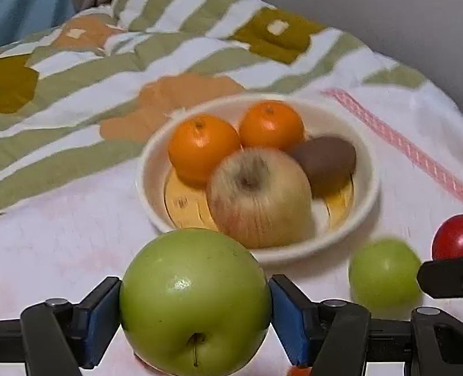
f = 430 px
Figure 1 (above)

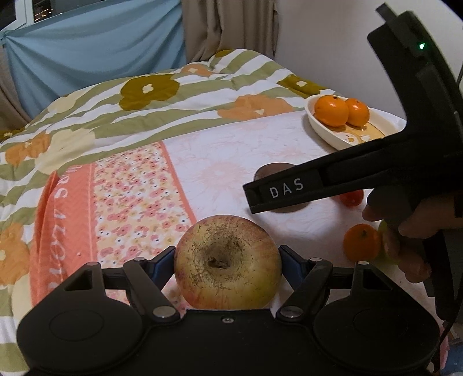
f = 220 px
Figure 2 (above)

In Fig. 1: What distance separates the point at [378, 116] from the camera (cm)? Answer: 43.5 cm.
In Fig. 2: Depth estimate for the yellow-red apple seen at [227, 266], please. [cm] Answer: 12.1 cm.
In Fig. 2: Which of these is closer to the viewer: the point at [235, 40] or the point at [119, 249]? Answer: The point at [119, 249].
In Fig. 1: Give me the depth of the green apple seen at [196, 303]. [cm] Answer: 12.1 cm.
